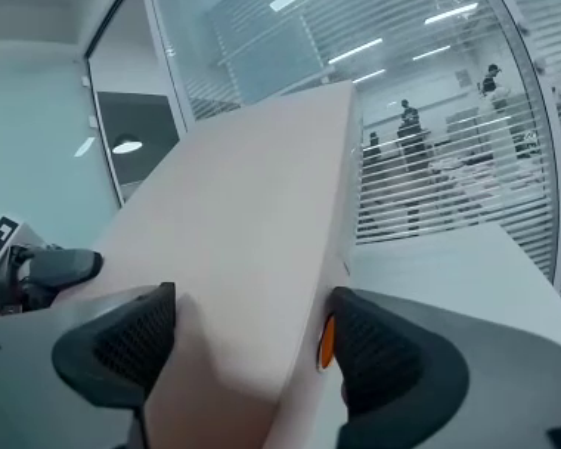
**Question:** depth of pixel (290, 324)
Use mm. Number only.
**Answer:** 84

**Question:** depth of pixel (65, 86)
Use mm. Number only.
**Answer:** 915

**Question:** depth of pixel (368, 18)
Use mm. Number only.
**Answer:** 428

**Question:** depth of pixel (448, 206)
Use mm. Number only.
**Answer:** 534

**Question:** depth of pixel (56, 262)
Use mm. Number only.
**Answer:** 134

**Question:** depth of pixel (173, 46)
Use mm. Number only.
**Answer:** 673

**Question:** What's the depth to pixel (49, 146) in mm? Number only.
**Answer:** 887

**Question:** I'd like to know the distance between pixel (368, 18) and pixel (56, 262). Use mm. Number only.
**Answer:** 778

